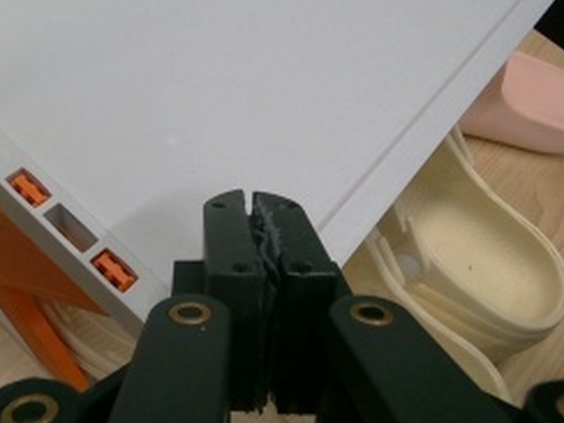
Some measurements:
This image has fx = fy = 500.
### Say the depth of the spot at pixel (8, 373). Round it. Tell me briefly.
Looking through the camera, the spot at pixel (8, 373) is about 23 cm away.

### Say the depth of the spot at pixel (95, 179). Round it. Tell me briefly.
Looking through the camera, the spot at pixel (95, 179) is about 11 cm away.

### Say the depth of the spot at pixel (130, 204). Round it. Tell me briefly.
Looking through the camera, the spot at pixel (130, 204) is about 11 cm away.

